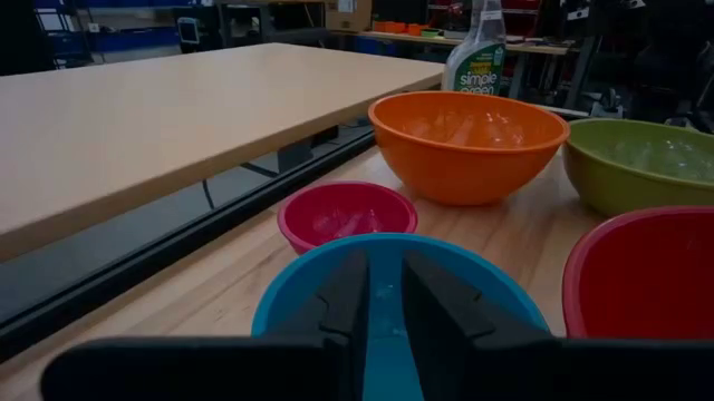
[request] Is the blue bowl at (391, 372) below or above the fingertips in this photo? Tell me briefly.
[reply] The blue bowl at (391, 372) appears below the fingertips in the photo.
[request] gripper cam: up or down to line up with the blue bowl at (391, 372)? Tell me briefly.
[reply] Down.
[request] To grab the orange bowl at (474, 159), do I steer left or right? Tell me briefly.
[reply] Right, as far as I can tell.
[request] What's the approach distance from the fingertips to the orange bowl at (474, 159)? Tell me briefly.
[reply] 23.6cm forward.
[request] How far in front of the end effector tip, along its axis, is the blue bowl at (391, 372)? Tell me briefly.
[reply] Still 8.4cm.
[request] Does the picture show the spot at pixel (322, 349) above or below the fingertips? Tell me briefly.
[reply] In the picture, the spot at pixel (322, 349) is below the fingertips.
